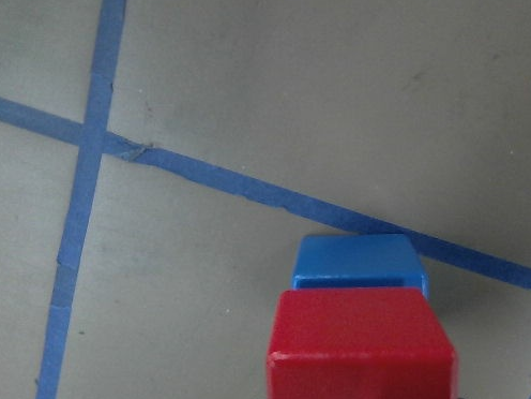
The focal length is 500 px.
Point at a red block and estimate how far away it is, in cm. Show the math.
Position in the image: (362, 359)
Endpoints: (269, 396), (456, 396)
Apparent size = 456 - 269 = 187 px
Actual size: about 5.0 cm
Distance from the camera = focal length * actual size / apparent size = 500 * 5.0 / 187 = 13.4 cm
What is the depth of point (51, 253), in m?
0.23
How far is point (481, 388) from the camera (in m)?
0.25
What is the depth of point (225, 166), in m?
0.22
